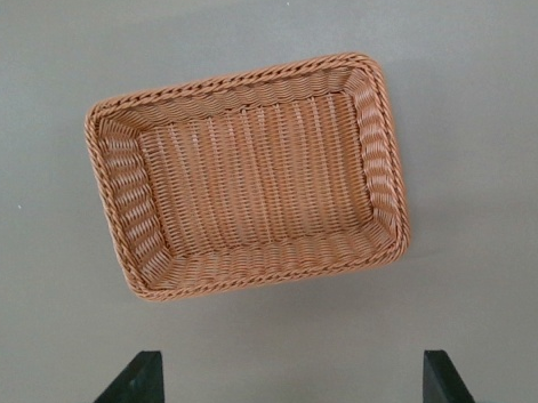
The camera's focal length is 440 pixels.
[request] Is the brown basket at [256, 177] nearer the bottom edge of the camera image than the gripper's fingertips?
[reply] No.
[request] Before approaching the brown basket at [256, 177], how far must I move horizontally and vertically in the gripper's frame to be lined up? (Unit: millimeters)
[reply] Move 74 millimeters left and 47 millimeters up.
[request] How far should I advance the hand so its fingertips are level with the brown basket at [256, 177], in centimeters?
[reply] 40.6 centimeters more.
